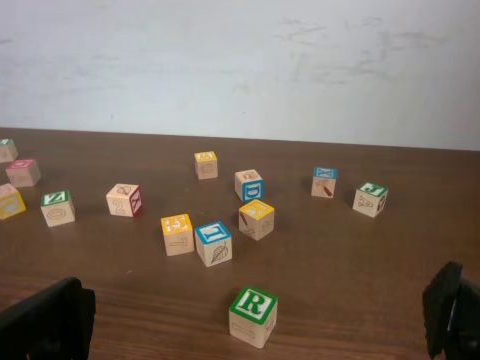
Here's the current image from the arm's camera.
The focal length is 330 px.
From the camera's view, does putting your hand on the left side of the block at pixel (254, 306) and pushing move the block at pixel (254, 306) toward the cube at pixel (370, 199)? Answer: yes
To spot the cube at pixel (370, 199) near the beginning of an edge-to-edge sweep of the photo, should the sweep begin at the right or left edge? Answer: right
